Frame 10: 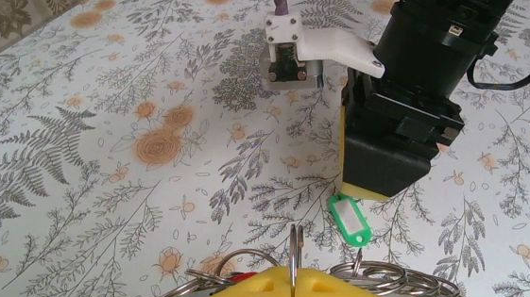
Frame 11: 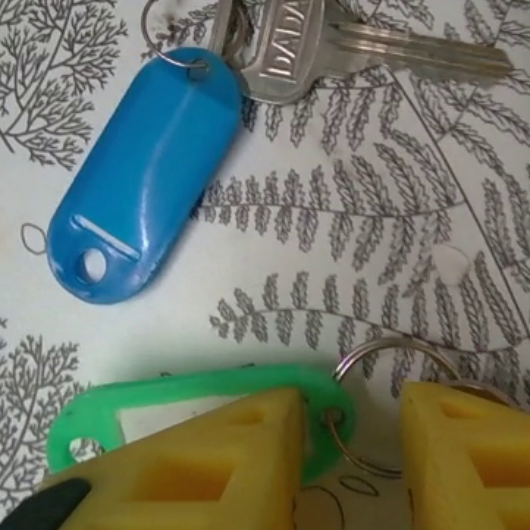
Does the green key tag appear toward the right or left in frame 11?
Left.
